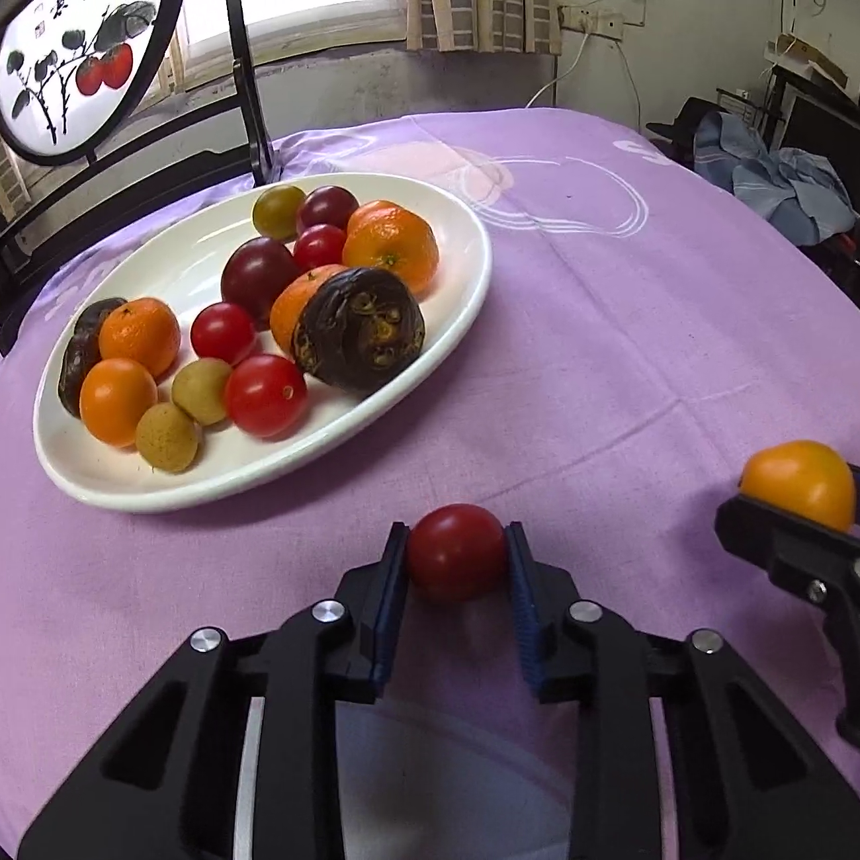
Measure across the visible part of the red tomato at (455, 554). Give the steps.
Real size ≈ 2.7 cm
Opposite edges: (447, 506), (463, 600)
Size in pixels = √((463 - 447)² + (600 - 506)²) = 95 px
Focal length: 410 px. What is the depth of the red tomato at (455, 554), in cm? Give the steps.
Distance from the camera = focal length × real size / size in pixels = 410 × 2.7 / 95 = 11.7 cm
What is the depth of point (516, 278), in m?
0.204
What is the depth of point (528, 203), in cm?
24.6
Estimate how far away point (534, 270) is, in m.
0.208
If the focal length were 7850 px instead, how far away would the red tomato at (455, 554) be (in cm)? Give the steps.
Distance from the camera = focal length × real size / size in pixels = 7850 × 2.7 / 95 = 223.1 cm
